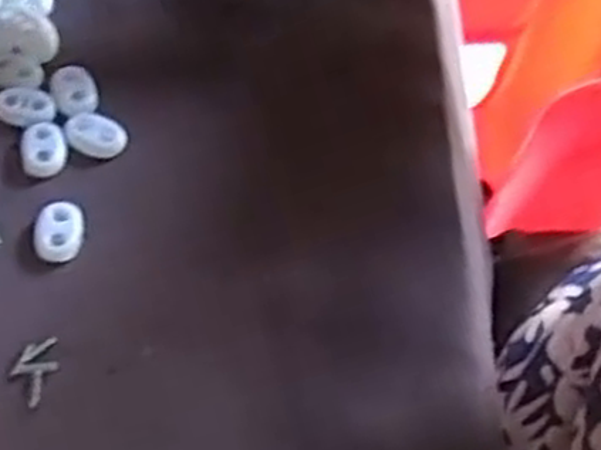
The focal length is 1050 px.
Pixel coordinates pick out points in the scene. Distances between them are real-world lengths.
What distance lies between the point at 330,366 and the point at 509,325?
122 mm

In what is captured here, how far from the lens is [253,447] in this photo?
1.055ft

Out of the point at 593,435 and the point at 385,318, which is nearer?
the point at 593,435

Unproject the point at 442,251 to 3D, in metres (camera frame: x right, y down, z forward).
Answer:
(0.049, 0.010, 0.374)

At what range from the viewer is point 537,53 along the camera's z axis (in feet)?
3.049

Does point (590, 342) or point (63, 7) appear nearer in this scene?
point (590, 342)

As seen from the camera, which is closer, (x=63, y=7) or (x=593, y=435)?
(x=593, y=435)

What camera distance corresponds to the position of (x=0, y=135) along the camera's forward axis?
0.377 metres

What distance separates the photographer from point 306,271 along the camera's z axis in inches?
14.36

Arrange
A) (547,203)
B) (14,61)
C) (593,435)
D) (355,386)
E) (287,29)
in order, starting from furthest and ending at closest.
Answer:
(547,203) > (287,29) > (14,61) > (355,386) > (593,435)

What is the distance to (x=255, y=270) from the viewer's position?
36.3 centimetres

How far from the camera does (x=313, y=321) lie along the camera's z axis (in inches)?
13.86

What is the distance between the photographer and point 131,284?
13.79 inches

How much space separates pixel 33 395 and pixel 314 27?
0.197 m

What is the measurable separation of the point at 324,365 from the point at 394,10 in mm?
165

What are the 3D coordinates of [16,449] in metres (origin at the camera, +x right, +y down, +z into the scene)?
(-0.086, 0.068, 0.310)

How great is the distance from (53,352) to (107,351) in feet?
0.057

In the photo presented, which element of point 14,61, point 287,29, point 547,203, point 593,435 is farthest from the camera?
point 547,203

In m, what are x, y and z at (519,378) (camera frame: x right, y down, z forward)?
(0.078, 0.055, 0.388)

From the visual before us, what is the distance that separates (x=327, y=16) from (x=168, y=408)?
18.8 cm

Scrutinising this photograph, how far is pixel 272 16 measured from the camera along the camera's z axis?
1.429 ft

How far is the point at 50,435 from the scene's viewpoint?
0.314 metres

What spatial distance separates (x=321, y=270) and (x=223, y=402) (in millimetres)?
63
